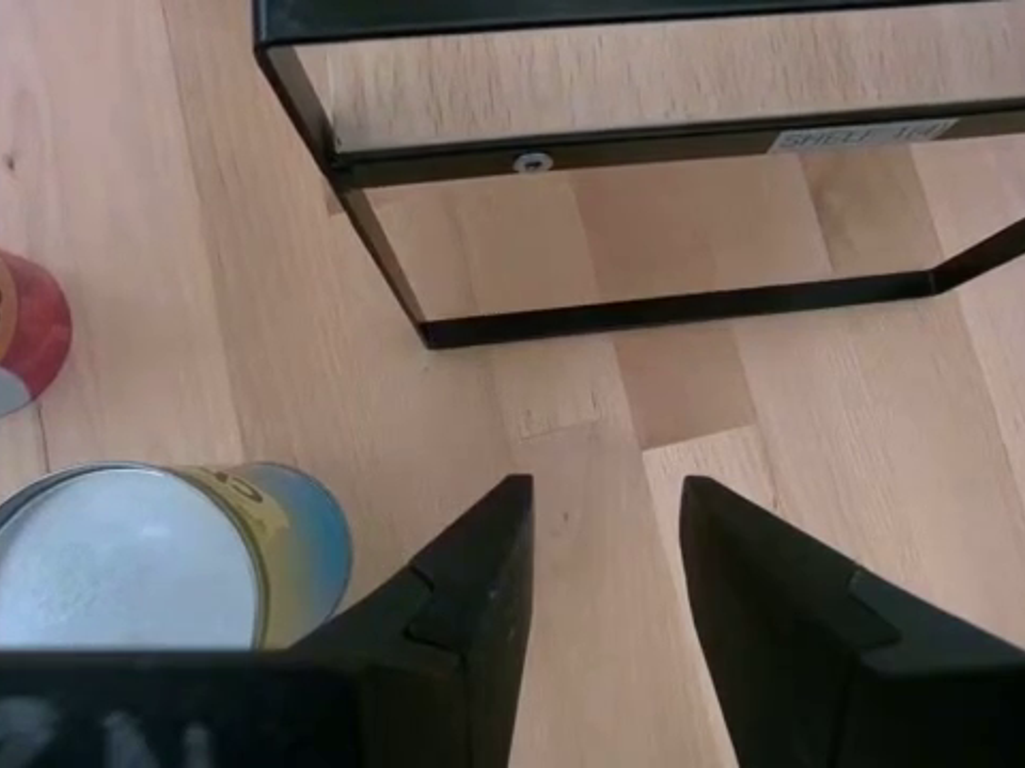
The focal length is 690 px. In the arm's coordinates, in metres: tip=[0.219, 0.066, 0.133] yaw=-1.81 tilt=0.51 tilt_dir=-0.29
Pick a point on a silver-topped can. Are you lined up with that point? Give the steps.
Silver-topped can: pixel (124, 560)
Going straight down, the gripper lands at: (570, 494)
Error right in the image ≈ -0.104 m
Error up in the image ≈ -0.014 m
Image right, in the arm's axes = (cos(yaw), sin(yaw)) = (cos(-1.81), sin(-1.81)) = (-0.237, -0.972)
Image up, in the arm's axes = (-sin(yaw), cos(yaw)) = (0.972, -0.237)
Move = error right × image right + error up × image up = -0.104 × (-0.237, -0.972) + (-0.014) × (0.972, -0.237) = (0.011, 0.104) m
Target = tip + move = (0.219, 0.066) + (0.011, 0.104) = (0.230, 0.170) m
Length of the move = √(0.011² + 0.104²) = 0.105 m
Lined up (within 0.02 m)? 0.105 ≥ 0.02, so no
